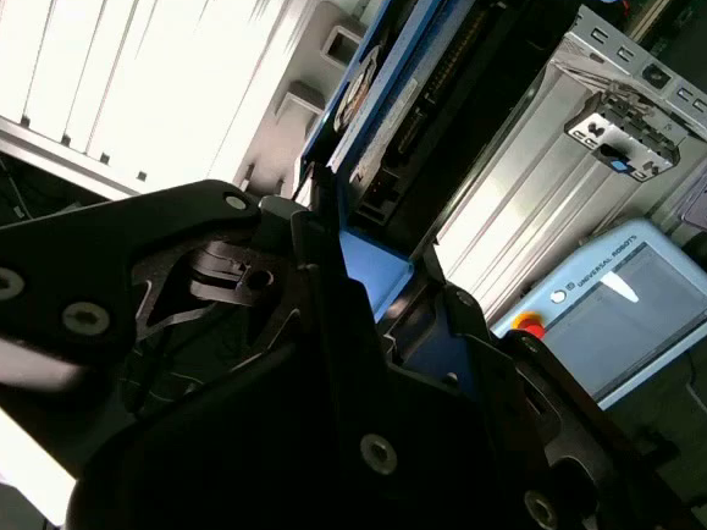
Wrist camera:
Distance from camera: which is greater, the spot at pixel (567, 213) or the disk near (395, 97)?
The spot at pixel (567, 213), by depth.
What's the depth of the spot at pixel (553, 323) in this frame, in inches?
Approximately 23.3 in.
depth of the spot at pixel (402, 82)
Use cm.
I'd estimate 13.2 cm.
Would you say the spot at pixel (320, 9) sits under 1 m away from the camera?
Yes.
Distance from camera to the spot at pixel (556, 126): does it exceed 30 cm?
Yes.
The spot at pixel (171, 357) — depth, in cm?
It's roughly 162.5 cm from the lens.
